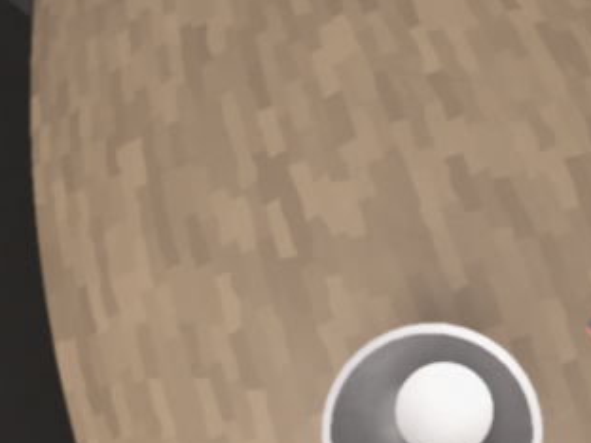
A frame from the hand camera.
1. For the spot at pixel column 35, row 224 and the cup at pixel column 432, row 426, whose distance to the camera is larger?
spot at pixel column 35, row 224
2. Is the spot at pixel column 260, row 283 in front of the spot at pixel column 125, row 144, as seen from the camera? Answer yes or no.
Yes
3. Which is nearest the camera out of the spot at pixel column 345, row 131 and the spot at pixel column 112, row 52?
spot at pixel column 345, row 131
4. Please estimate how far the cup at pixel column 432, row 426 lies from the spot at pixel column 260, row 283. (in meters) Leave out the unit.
0.140
